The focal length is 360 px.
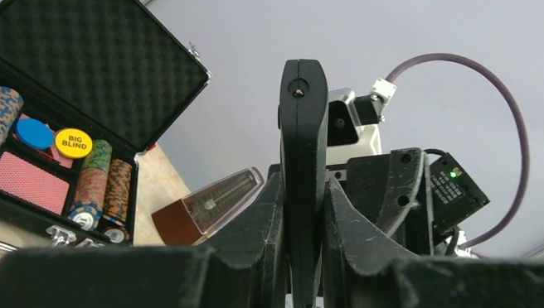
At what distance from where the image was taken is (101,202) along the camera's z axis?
53.5cm

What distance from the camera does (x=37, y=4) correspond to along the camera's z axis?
1.744ft

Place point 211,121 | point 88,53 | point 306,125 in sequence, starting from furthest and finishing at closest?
point 211,121, point 88,53, point 306,125

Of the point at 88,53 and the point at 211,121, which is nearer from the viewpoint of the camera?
the point at 88,53

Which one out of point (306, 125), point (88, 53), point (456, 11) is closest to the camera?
point (306, 125)

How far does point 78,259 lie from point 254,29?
2.835ft

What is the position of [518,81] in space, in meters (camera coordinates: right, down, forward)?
(0.543, -0.159, 0.732)

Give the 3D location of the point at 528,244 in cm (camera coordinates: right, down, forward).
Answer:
(58.5, 20.8, 77.2)

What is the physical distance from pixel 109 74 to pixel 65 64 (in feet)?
0.204

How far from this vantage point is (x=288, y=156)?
99 millimetres

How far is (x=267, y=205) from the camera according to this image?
0.357ft

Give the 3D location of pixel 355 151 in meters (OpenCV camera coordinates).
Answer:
(0.070, -0.002, 0.295)

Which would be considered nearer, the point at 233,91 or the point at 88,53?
the point at 88,53

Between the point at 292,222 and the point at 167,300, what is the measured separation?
0.074 meters

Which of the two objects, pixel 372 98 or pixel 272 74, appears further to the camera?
pixel 272 74

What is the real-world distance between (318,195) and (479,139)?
801 millimetres

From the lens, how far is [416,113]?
78.7cm

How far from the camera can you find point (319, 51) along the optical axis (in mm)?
817

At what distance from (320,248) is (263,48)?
784mm

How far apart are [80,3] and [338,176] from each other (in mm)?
504

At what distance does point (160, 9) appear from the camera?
0.888m

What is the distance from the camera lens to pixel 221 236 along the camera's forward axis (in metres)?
0.087

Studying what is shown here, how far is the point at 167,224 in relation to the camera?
672mm
